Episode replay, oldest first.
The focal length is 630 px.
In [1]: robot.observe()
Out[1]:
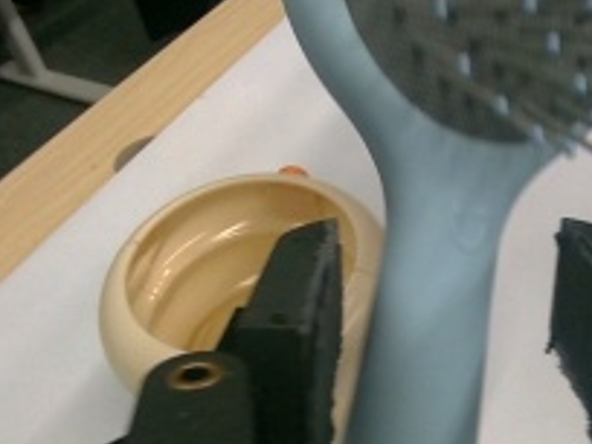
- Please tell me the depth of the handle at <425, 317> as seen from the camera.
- 0.114 meters
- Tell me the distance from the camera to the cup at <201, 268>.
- 0.262 meters
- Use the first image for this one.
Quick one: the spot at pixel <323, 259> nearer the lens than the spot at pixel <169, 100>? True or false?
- True
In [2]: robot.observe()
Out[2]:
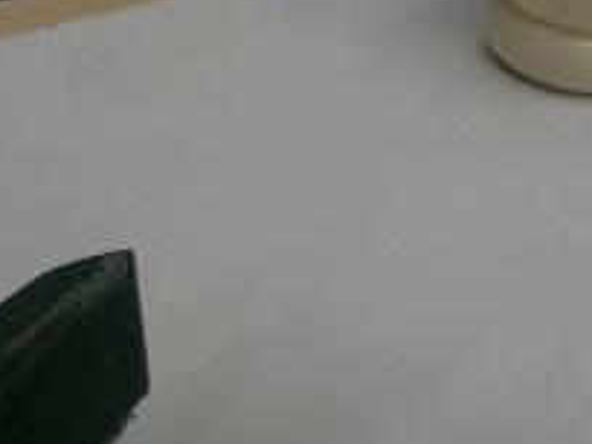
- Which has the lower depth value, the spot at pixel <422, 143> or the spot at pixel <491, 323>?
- The spot at pixel <491, 323>
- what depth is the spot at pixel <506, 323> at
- 0.203 meters
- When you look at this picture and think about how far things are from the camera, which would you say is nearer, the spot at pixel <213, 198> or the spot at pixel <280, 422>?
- The spot at pixel <280, 422>
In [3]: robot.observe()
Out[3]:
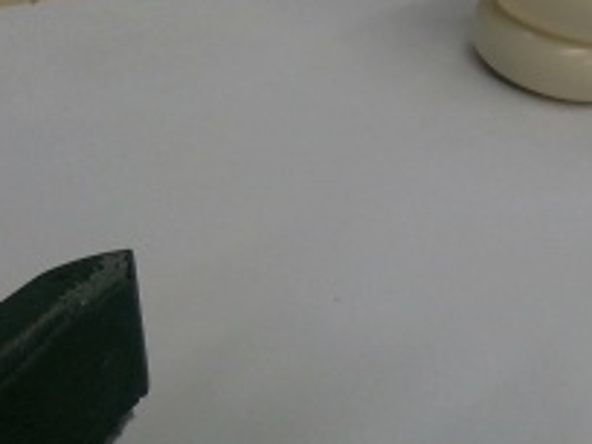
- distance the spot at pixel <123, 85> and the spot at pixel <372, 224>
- 0.137 meters
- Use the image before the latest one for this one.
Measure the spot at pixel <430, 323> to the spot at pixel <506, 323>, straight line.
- 0.026 meters
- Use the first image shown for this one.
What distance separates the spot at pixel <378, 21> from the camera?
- 0.112 meters
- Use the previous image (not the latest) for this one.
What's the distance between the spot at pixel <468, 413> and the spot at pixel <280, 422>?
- 0.055 meters
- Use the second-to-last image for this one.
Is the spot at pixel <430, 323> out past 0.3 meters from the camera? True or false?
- False
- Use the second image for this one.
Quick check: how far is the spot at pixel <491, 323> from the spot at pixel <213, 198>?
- 0.116 meters
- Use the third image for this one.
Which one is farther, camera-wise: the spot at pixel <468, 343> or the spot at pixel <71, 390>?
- The spot at pixel <468, 343>
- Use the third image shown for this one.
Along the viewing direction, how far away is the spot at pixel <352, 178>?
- 0.259 meters
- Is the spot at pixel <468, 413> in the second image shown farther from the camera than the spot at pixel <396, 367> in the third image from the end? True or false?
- True
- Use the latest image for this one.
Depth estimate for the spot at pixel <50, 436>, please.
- 0.070 meters
